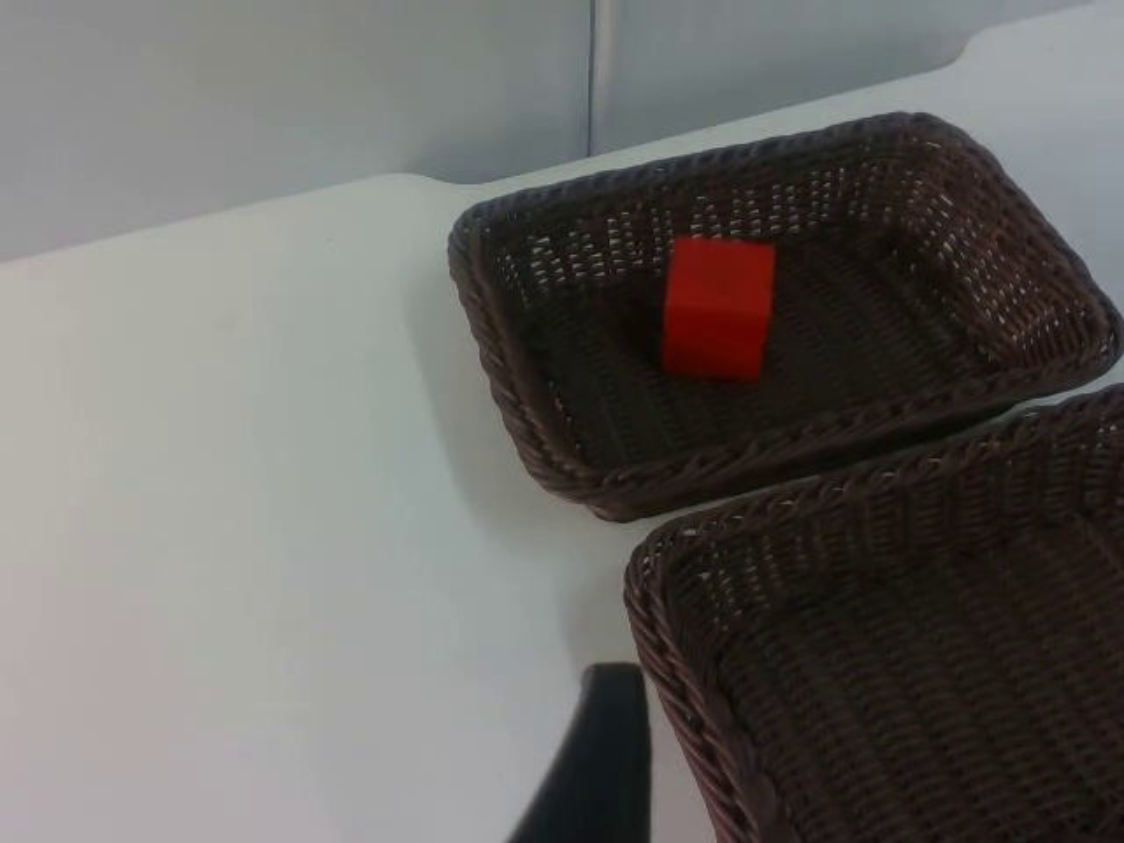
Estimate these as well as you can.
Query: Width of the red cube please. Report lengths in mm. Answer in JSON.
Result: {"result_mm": 50}
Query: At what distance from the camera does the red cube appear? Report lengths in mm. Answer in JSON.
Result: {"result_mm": 508}
